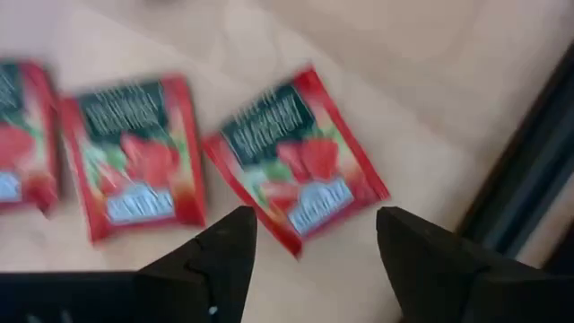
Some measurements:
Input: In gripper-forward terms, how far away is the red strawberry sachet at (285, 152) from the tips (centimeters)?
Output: 4.0 centimeters.
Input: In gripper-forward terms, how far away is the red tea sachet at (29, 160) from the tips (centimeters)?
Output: 4.0 centimeters.
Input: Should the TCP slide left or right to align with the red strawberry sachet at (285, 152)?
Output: Left.
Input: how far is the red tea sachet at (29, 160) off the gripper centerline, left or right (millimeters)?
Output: Left by 141 millimeters.
